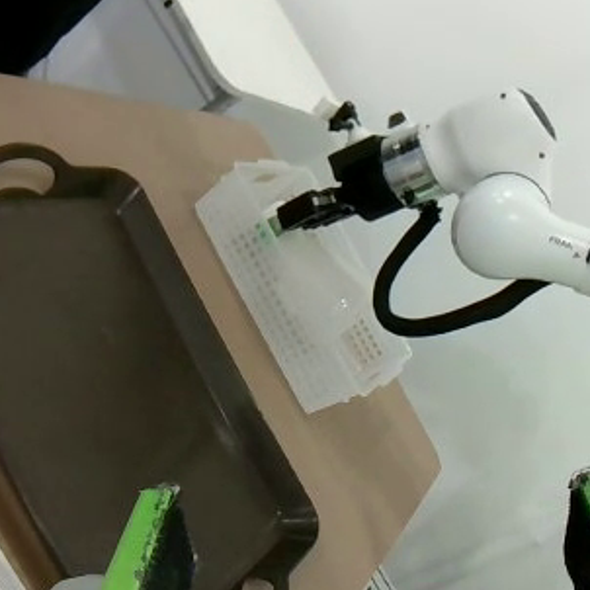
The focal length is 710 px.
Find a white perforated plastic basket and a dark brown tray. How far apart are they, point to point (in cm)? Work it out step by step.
White perforated plastic basket: at (301, 282), depth ≈ 74.5 cm
Dark brown tray: at (102, 379), depth ≈ 51.3 cm
Offset across the image ≈ 15.7 cm
Depth offset = 74.5 - 51.3 = 23.2 cm
Distance = sqrt(offset across the image^2 + depth offset^2) = sqrt(15.7^2 + 23.2^2) = 28.0 cm
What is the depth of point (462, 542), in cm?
176.0
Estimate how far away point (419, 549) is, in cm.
179.7
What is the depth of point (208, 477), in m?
0.560
